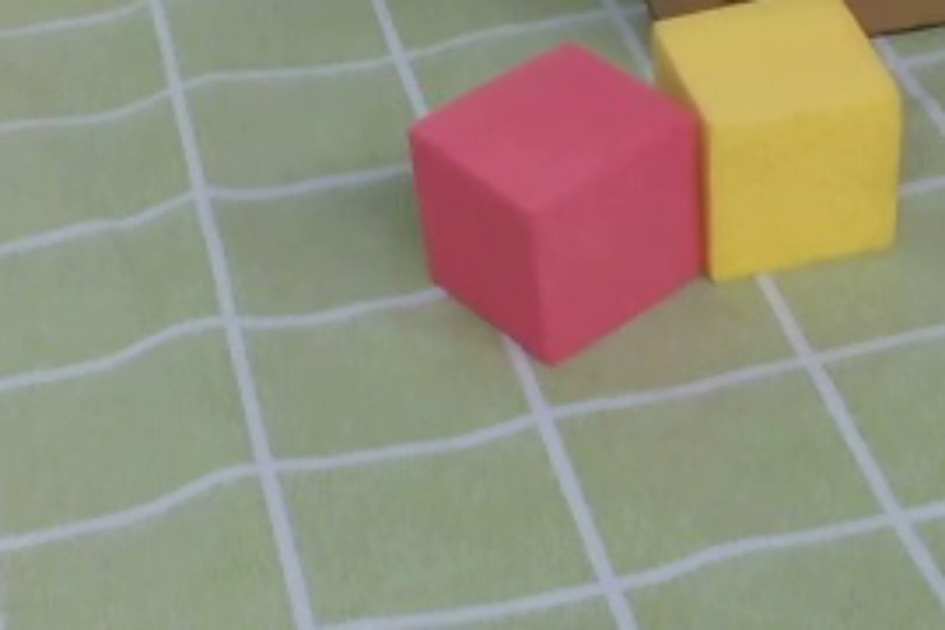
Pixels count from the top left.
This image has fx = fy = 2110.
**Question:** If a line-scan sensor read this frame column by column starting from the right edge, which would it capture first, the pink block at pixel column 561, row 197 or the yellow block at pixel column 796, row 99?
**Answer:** The yellow block

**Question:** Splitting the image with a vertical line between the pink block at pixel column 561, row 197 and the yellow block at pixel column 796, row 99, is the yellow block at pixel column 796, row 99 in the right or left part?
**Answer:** Right

